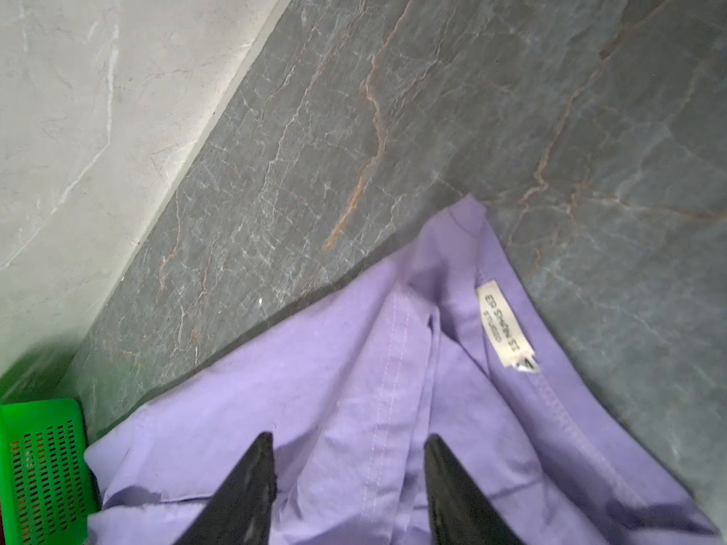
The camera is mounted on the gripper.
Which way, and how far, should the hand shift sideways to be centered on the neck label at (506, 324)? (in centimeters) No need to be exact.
right by 8 cm

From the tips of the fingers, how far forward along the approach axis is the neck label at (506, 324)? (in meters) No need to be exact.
0.07 m

